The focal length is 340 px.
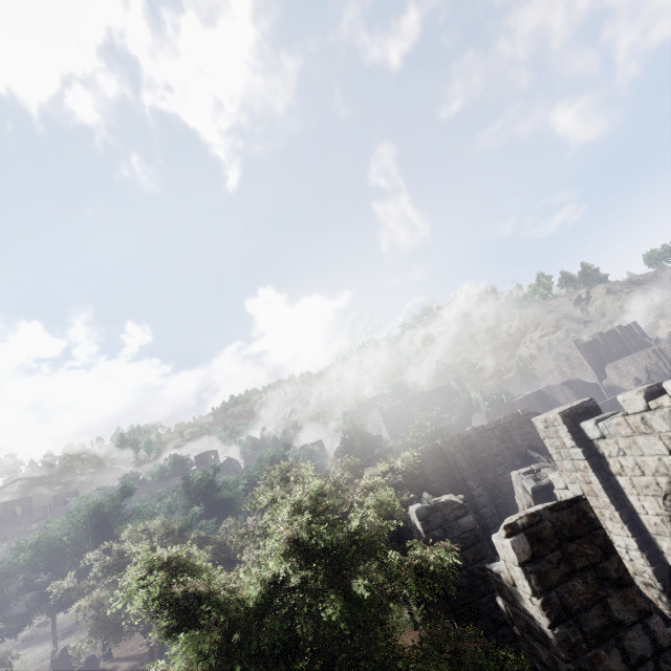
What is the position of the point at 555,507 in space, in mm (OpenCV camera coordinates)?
(2918, 2291, 4457)

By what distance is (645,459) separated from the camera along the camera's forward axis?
792 centimetres

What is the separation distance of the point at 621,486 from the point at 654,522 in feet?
2.96

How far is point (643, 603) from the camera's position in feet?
13.5

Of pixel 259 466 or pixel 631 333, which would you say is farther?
pixel 631 333

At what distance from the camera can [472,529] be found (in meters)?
8.44

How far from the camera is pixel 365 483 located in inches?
404

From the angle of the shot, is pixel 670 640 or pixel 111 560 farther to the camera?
pixel 111 560

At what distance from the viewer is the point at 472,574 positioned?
26.5 ft

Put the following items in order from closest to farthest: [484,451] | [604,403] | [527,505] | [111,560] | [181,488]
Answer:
[527,505]
[484,451]
[111,560]
[604,403]
[181,488]

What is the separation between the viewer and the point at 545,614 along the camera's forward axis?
4.01 m

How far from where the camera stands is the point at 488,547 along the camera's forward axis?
28.4 feet

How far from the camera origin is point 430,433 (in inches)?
1115

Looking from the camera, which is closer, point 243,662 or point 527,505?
point 243,662

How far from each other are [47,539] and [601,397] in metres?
67.8

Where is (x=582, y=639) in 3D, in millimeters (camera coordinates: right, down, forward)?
(2895, 3559, 3934)

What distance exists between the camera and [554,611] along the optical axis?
402 cm

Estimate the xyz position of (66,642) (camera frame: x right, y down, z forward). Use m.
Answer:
(-28.76, 32.79, 35.88)

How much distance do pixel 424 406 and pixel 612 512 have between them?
61.8m

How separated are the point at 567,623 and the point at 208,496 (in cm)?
4588

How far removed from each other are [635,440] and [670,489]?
1.13m

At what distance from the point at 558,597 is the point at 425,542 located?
15.9 feet

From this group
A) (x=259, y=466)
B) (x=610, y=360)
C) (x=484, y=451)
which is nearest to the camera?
(x=484, y=451)
